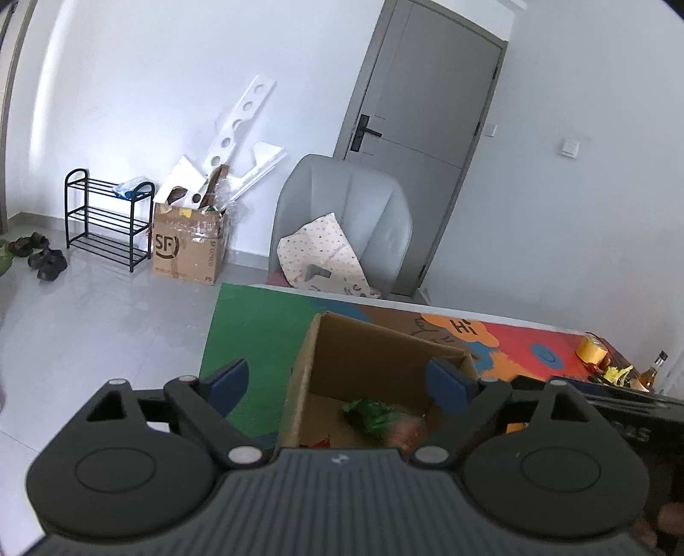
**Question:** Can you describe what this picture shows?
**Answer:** A black gripper with blue pads is in front of an open cardboard box on a colorful table, in a white-walled room with a gray chair, a gray door and a black rack.

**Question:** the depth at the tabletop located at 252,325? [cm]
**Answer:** Roughly 40.1 centimetres

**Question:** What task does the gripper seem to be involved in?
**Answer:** Packing or unpacking a cardboard box

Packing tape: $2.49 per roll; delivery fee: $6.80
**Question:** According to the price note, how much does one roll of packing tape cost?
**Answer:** $2.49 per roll

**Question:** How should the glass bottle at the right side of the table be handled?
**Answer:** Grip it gently around the body and keep it upright so it doesn't tip or break.

